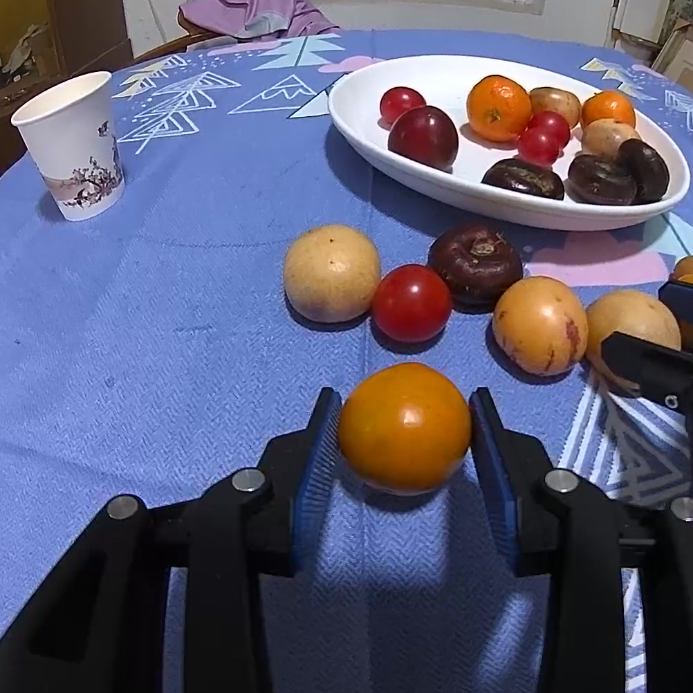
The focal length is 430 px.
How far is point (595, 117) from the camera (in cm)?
27.6
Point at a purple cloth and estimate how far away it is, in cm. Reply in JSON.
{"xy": [254, 10], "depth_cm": 83.6}
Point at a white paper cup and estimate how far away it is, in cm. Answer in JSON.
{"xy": [65, 126], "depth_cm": 17.2}
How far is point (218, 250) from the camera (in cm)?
20.4
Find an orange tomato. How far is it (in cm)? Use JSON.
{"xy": [403, 434], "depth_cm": 9.9}
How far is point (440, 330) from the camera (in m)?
0.18
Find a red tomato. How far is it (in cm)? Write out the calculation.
Location: (411, 306)
Edges: (394, 340), (430, 268)
Apparent size = sqrt((430 - 394)^2 + (340 - 268)^2) = 80 px
Physical size ≈ 3.0 cm
Distance = focal length * physical size / apparent size = 430 * 3.0 / 80 = 16.1 cm
